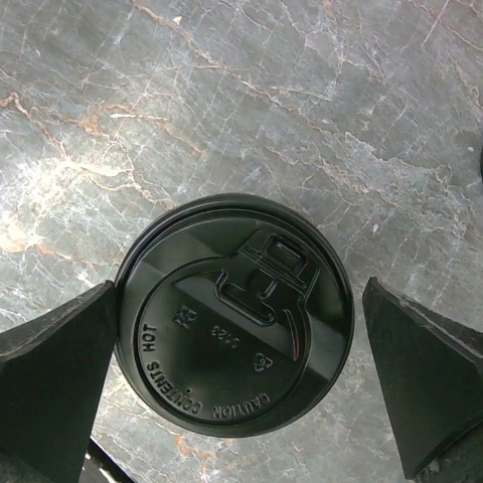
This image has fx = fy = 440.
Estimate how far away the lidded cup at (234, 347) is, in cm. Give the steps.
Actual span ≈ 8.6 cm
Opposite edges: (232, 193), (236, 437)
Apparent span = √((236 - 232)² + (437 - 193)²) = 244 px
Depth = focal length × actual span / apparent span = 440 × 8.6 / 244 = 15.5 cm
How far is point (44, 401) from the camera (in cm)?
9.4
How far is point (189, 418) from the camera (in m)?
0.15
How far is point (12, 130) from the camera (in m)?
0.25
